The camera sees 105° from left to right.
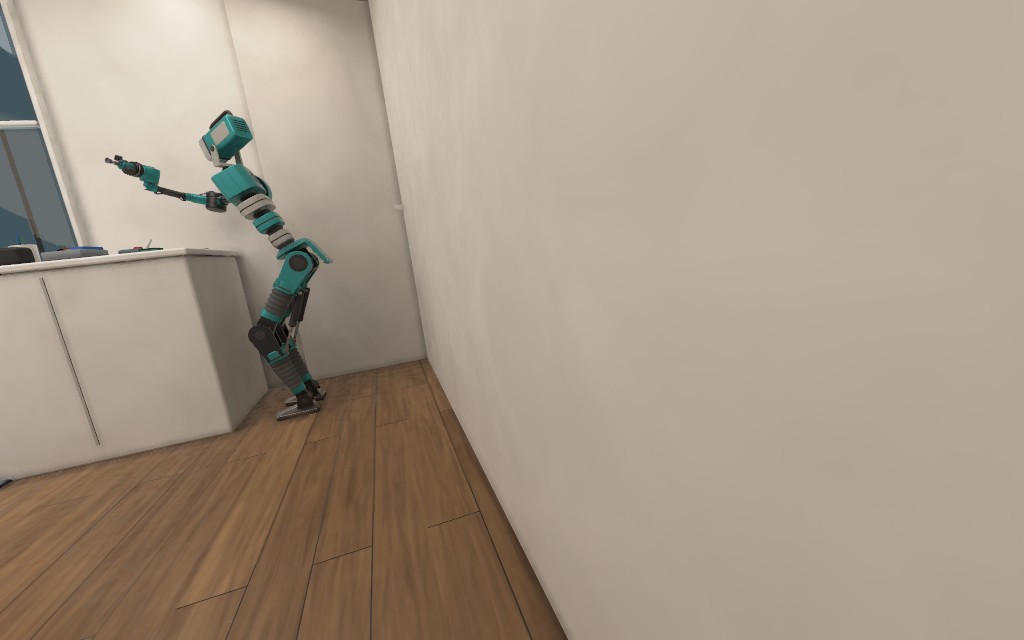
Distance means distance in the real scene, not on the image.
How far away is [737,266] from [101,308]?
2.272 m

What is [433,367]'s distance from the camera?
2.407 metres

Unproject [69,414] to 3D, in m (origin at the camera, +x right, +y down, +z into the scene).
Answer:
(-1.820, 0.389, 1.631)

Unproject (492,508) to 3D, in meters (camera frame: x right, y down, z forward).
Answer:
(-0.054, 0.517, 1.088)

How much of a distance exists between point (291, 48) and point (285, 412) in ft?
6.550

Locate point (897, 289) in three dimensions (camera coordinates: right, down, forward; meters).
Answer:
(0.162, -0.013, 0.166)

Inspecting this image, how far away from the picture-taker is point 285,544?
41.14 inches

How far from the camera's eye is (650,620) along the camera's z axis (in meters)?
0.414

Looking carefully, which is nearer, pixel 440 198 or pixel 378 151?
pixel 440 198

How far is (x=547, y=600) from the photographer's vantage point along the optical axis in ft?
2.594

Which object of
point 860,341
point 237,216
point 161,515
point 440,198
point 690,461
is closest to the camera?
point 860,341

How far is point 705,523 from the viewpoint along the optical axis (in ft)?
1.005

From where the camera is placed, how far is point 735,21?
0.213m

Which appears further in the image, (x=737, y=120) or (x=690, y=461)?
(x=690, y=461)

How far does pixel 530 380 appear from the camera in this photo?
0.657 m

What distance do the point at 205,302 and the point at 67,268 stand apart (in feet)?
1.485

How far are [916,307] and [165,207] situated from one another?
115.70 inches

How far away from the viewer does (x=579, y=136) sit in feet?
1.254

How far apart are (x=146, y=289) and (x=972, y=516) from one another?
2277 mm

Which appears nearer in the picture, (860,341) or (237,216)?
(860,341)

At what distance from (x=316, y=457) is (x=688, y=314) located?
1.585 meters

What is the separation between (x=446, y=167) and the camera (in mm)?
1006

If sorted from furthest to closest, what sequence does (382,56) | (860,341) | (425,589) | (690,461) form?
(382,56) > (425,589) > (690,461) > (860,341)
